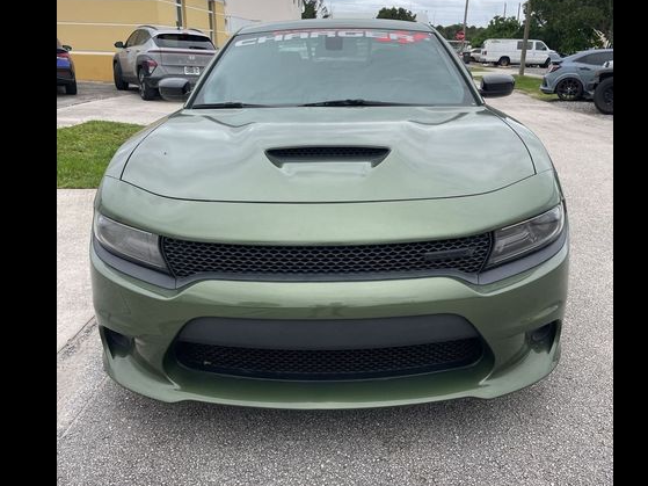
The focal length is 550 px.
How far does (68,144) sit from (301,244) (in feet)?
22.0

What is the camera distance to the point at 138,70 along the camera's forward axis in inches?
529

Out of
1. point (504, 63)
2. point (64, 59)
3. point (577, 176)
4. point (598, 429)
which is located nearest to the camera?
point (598, 429)

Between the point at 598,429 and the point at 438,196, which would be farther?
the point at 598,429

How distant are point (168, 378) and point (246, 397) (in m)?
0.28

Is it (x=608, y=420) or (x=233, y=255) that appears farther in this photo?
(x=608, y=420)

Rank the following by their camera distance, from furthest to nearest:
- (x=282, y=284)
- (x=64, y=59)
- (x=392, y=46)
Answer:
1. (x=64, y=59)
2. (x=392, y=46)
3. (x=282, y=284)

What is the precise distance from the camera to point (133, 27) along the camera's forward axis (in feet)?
58.4

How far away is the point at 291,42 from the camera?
3.22 m

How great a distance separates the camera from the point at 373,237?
166 centimetres

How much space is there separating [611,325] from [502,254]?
4.88ft

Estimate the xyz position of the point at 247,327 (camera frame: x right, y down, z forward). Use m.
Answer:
(-0.24, 0.26, 1.71)

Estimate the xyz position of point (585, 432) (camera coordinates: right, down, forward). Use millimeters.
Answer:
(989, 713, 2057)

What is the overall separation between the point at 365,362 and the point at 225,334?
0.48 m

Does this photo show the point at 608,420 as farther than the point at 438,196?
Yes

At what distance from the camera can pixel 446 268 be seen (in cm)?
174

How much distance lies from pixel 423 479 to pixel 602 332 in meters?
1.49

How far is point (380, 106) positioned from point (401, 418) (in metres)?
1.49

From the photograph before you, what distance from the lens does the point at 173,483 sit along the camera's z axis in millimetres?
1863

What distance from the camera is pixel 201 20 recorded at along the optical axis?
2245cm

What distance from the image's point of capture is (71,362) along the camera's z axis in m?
2.64

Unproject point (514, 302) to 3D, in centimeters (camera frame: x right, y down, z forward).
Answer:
(61, 19, 175)

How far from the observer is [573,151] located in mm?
8005
